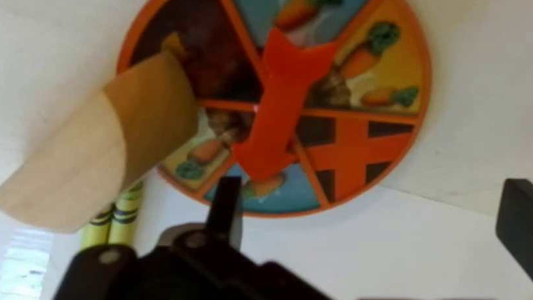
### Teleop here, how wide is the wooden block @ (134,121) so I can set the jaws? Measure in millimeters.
25 millimeters

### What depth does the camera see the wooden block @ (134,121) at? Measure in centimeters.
12.7 centimeters

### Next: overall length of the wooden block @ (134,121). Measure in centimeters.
6.3 centimeters

